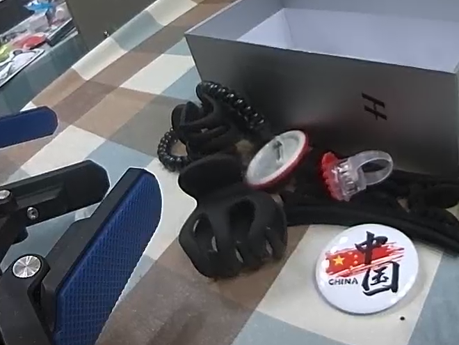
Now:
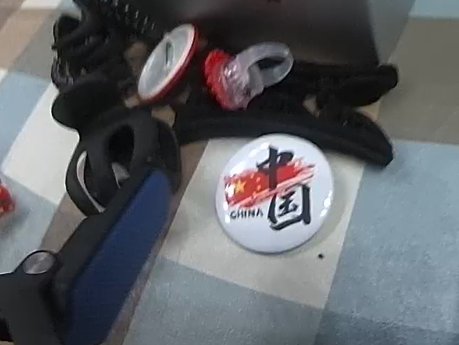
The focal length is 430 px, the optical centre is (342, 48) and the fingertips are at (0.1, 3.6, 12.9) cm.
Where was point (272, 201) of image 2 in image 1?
[367, 273]
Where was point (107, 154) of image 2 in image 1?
[228, 221]
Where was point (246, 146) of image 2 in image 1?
[346, 231]
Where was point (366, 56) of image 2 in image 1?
[450, 169]
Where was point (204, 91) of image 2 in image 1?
[313, 184]
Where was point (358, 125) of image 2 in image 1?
[442, 220]
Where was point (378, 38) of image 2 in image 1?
out of view
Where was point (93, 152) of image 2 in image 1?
[215, 217]
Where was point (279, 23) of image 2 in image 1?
[382, 137]
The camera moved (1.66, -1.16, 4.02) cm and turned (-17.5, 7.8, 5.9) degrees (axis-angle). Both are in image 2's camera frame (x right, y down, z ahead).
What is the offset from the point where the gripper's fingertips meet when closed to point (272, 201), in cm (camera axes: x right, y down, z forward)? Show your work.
Match in image 1: (367, 273)
Lens distortion: too large to triangulate
Estimated depth ≈ 13.4 cm
Right of the camera ≈ -2.3 cm
Down from the camera ≈ 5.0 cm
Offset = (right, down, depth) - fingertips = (-2.3, 5.0, 13.4) - (0.1, 3.6, 12.9) = (-2.4, 1.4, 0.5) cm
Would closing now pinch that exact spot? maybe
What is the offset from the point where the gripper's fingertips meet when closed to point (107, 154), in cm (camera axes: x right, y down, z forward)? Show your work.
Match in image 1: (228, 221)
Lens distortion: too large to triangulate
Estimated depth ≈ 13.1 cm
Right of the camera ≈ -8.2 cm
Down from the camera ≈ 3.7 cm
Offset = (right, down, depth) - fingertips = (-8.2, 3.7, 13.1) - (0.1, 3.6, 12.9) = (-8.3, 0.1, 0.2) cm
Would closing now pinch that exact spot? no
